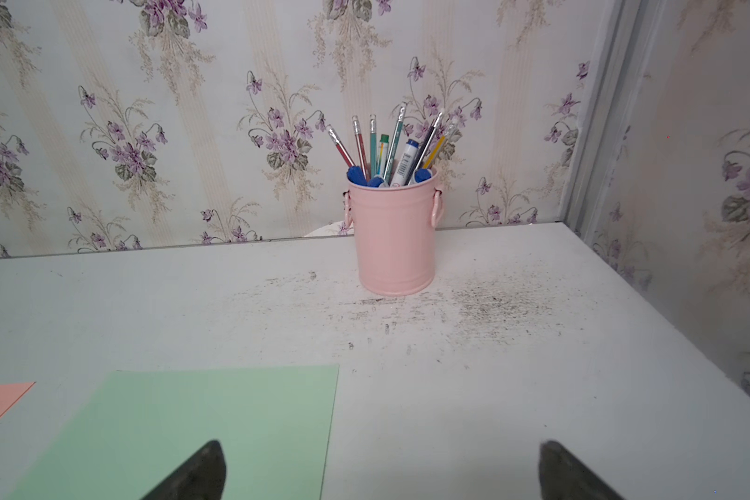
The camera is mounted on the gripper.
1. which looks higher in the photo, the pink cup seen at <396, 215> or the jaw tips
In the photo, the pink cup seen at <396, 215> appears higher than the jaw tips.
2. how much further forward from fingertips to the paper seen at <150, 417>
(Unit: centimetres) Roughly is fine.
It's 11 centimetres.
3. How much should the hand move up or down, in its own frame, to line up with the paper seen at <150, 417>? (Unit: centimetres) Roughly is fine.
Move the gripper 11 centimetres down.
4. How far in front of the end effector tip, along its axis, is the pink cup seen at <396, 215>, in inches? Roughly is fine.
Roughly 10 inches ahead of the tips.
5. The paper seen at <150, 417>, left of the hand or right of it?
I'd say left.
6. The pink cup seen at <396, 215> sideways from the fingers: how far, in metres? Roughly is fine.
Just about 0.02 metres right.
